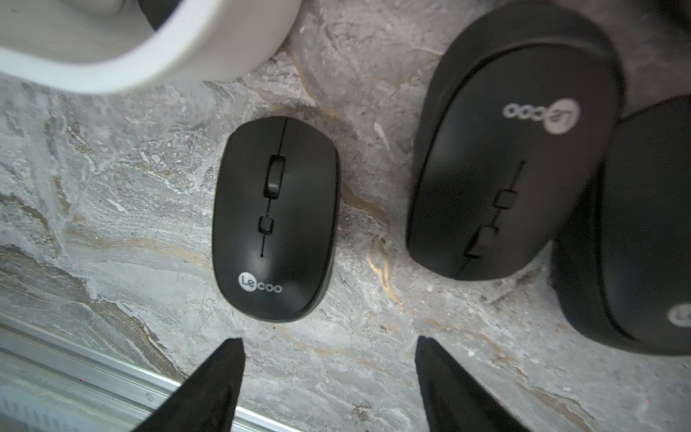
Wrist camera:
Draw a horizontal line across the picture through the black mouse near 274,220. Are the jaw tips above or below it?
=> below
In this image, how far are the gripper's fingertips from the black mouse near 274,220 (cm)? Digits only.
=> 5.4
